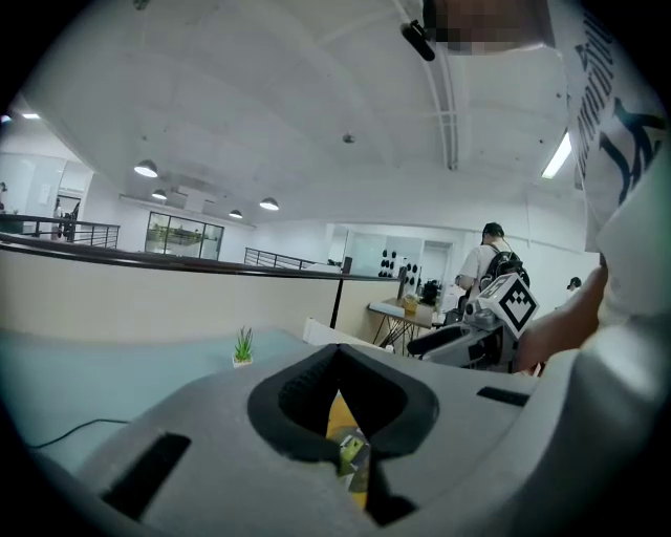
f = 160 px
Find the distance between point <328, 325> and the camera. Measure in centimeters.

104.5 centimeters.

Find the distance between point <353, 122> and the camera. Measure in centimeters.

221.7 centimeters.

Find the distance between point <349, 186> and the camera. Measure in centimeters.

377.1 centimeters.

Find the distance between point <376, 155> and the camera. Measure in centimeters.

302.0 centimeters.

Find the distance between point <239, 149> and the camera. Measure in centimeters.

299.3 centimeters.

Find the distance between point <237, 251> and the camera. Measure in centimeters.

527.9 centimeters.

